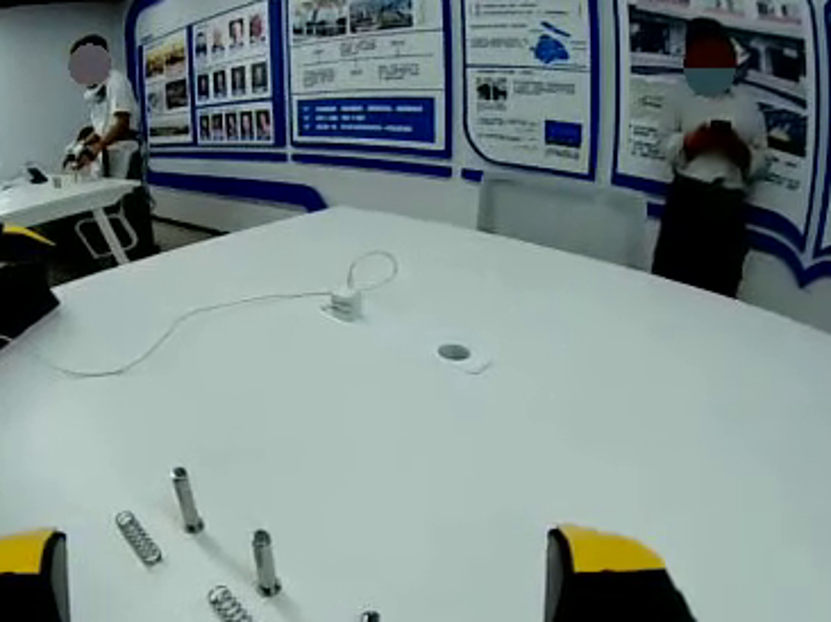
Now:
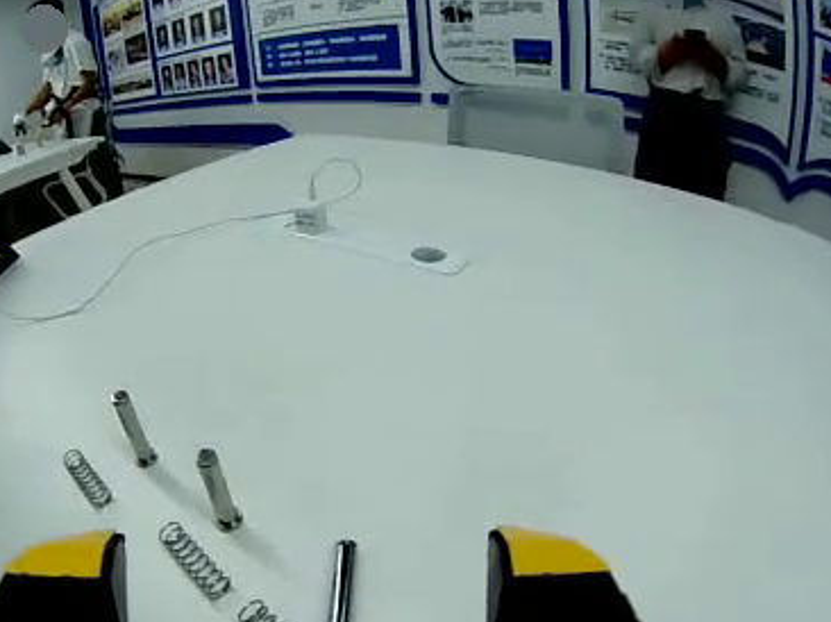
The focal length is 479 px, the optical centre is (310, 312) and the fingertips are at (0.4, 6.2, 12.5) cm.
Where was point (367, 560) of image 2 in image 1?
out of view
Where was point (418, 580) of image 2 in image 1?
out of view
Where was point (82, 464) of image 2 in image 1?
[133, 524]
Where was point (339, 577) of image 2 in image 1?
out of view
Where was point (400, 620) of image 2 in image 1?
out of view
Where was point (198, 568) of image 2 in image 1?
out of view
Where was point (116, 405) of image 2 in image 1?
[176, 480]
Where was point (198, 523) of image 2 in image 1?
[242, 587]
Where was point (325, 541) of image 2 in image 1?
[353, 611]
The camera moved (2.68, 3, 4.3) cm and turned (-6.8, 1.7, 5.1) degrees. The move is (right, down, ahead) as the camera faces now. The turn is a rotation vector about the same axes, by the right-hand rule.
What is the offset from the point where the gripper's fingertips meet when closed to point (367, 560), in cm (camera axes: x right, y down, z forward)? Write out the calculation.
In image 1: out of view, so can't triangulate
Depth ≈ 22.9 cm
Right of the camera ≈ 3.1 cm
Down from the camera ≈ 13.2 cm
Offset = (right, down, depth) - fingertips = (3.1, 13.2, 22.9) - (0.4, 6.2, 12.5) = (2.7, 7.0, 10.4) cm
If I closed now, would that point be between the fingertips? no
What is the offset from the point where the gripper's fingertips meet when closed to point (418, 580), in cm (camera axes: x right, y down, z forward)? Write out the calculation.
In image 1: out of view, so can't triangulate
Depth ≈ 21.5 cm
Right of the camera ≈ 5.6 cm
Down from the camera ≈ 13.8 cm
Offset = (right, down, depth) - fingertips = (5.6, 13.8, 21.5) - (0.4, 6.2, 12.5) = (5.2, 7.6, 9.0) cm
If I closed now, would that point be between the fingertips? no
